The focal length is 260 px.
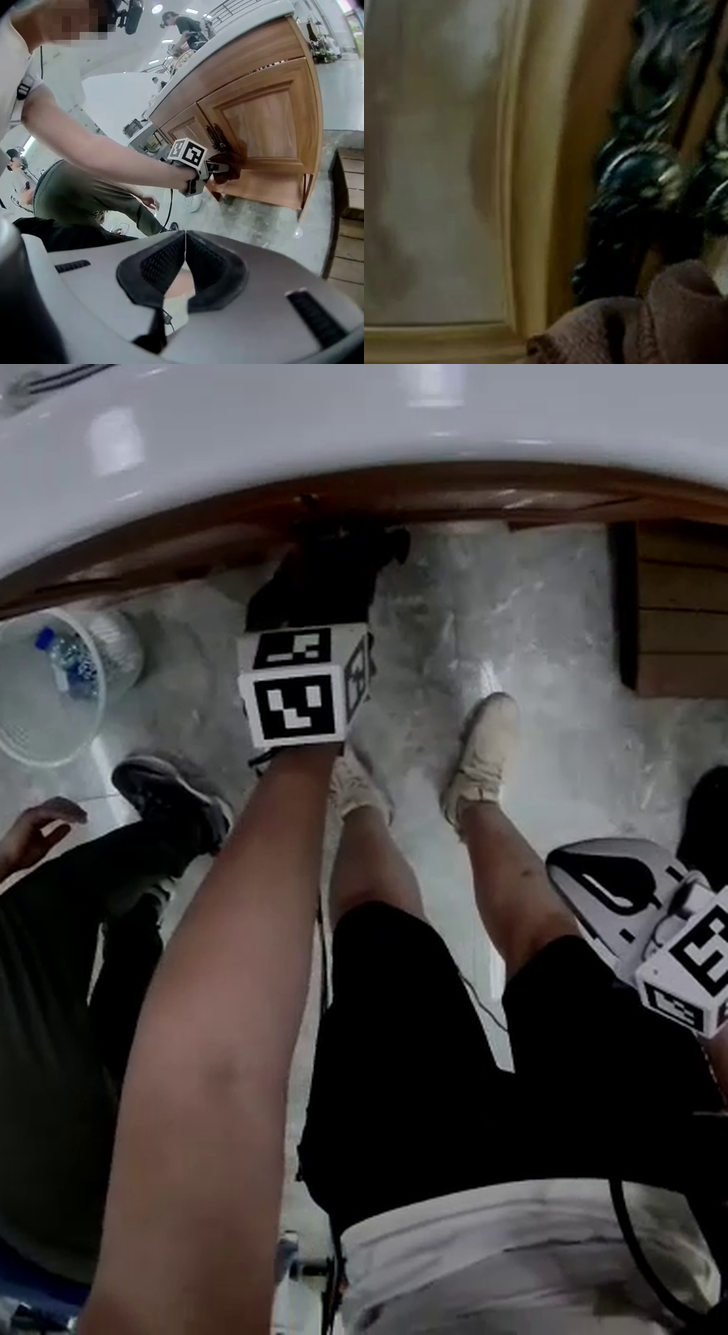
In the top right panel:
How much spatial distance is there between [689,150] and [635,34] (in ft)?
0.173

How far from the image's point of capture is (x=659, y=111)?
0.097 meters

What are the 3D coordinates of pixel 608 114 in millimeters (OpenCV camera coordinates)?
(23, -27, 101)

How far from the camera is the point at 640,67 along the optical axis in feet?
0.308

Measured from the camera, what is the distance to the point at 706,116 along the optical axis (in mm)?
98

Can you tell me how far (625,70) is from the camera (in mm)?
95

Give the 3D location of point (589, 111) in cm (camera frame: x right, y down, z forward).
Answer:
(1.6, -2.8, 10.1)

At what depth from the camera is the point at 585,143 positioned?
0.342ft

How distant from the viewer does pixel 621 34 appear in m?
0.091

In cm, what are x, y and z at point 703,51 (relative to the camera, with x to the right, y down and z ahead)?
(6.0, -5.9, 9.2)

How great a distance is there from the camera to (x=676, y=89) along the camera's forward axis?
0.094 meters

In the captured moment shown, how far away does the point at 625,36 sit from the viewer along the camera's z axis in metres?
0.091

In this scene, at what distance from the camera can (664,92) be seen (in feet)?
0.314

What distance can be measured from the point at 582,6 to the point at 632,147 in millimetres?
56
